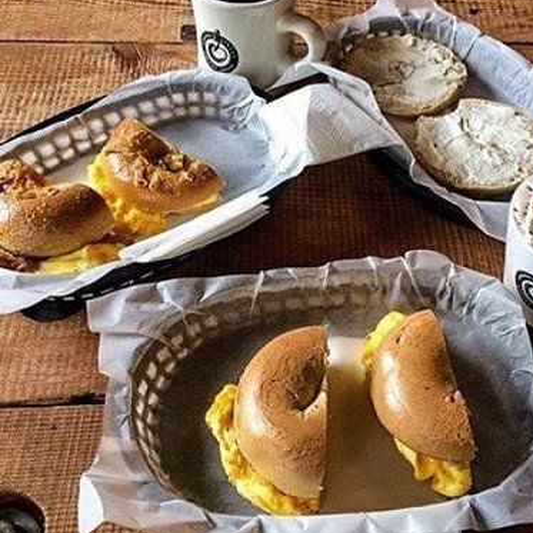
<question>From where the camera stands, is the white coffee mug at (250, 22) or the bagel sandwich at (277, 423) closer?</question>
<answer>the bagel sandwich</answer>
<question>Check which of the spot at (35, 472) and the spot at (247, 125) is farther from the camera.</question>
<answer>the spot at (247, 125)</answer>
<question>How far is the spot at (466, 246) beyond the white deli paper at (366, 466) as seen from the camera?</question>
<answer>4.7 inches</answer>
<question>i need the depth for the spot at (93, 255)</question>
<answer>31.2 inches</answer>
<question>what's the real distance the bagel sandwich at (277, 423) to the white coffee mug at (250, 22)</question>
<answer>11.9 inches</answer>
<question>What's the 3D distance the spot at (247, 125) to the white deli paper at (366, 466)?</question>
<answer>11.1 inches</answer>
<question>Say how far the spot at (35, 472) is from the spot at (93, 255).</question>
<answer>5.6 inches</answer>
